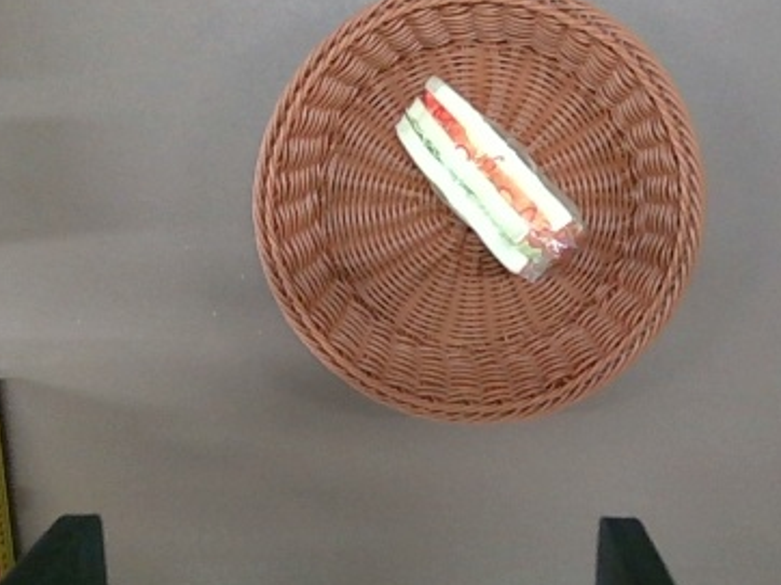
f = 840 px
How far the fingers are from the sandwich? Around 0.356m.
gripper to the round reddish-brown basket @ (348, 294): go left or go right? Left.
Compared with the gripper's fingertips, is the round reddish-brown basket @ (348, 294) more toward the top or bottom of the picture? Top.
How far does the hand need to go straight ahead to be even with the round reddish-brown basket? Around 0.436m.
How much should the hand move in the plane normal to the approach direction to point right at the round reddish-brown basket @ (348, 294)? Left by 0.037m, down by 0.044m.
